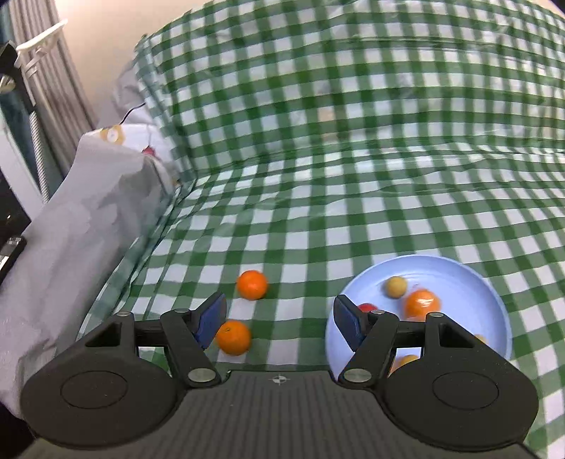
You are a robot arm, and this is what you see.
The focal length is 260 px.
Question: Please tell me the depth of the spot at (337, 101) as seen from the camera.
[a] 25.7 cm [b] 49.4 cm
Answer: [b] 49.4 cm

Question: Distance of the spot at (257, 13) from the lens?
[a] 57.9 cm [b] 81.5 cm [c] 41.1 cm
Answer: [c] 41.1 cm

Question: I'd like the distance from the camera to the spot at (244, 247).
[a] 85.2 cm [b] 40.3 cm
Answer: [b] 40.3 cm

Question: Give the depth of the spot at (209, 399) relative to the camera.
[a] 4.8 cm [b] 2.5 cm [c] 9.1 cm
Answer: [a] 4.8 cm

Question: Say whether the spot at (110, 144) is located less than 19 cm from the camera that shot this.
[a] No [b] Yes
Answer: [a] No

